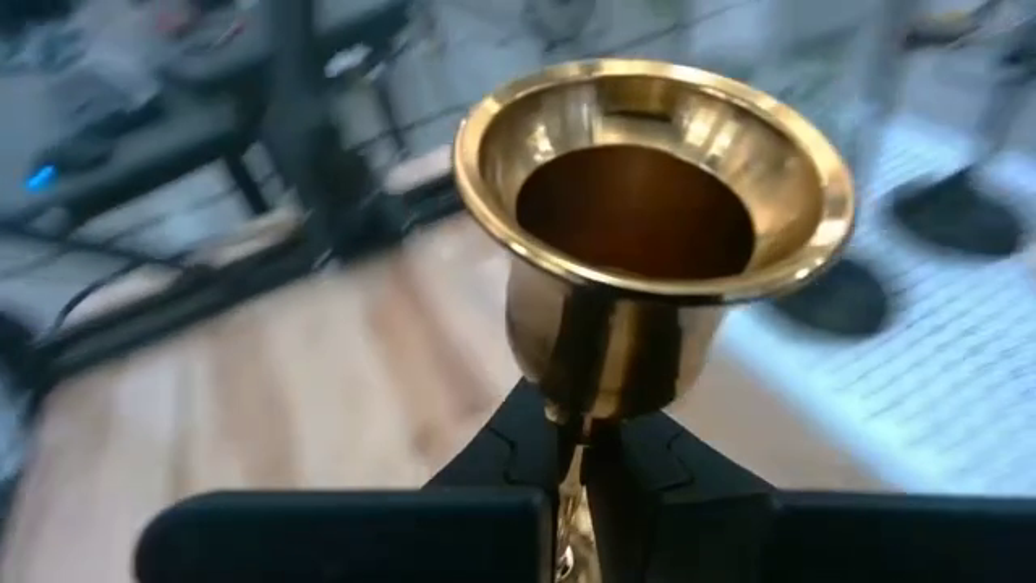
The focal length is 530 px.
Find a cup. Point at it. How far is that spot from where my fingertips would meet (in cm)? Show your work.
Where the fingertips would meet: pixel (571, 385), depth ≈ 10.9 cm
Cup: pixel (648, 180), depth ≈ 8.4 cm
Forward = object depth − fingertip depth = 8.4 − 10.9 = -2.5 cm
Right of the fingertips ≈ 1.0 cm
Down from the fingertips ≈ -3.7 cm
Straight-line distance = √(forward² + right² + down²) = √((-2.5)² + 1.0² + (-3.7)²) = 4.6 cm
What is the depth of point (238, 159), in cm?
91.8
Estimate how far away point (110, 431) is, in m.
0.498
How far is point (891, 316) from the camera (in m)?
0.250
